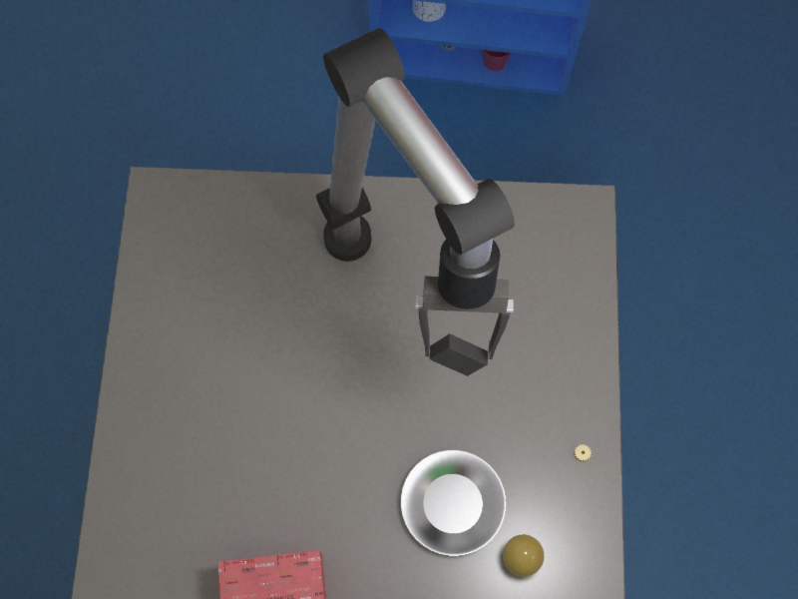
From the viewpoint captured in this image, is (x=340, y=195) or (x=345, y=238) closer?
(x=340, y=195)

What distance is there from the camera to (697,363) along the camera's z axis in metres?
2.68

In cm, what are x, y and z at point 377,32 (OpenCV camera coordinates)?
(-2.4, -30.0, 123.9)

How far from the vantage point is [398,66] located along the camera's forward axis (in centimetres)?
123.6

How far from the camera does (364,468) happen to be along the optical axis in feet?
6.10

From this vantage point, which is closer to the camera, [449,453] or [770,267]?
[449,453]

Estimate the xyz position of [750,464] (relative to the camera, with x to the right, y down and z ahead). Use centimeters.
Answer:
(83.1, 39.0, 260.1)

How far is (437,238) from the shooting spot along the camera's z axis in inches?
78.69

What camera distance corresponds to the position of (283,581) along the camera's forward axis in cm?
173.6

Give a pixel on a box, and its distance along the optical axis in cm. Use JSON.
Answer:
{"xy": [458, 354], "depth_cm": 152.6}

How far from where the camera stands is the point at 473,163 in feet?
9.39

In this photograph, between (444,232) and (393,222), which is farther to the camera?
(393,222)

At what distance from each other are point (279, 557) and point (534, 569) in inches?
15.96

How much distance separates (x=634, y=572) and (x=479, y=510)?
0.84 m

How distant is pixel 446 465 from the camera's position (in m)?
1.85

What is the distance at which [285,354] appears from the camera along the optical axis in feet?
6.32

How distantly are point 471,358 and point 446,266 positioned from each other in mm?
235

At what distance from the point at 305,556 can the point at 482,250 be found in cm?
68.9
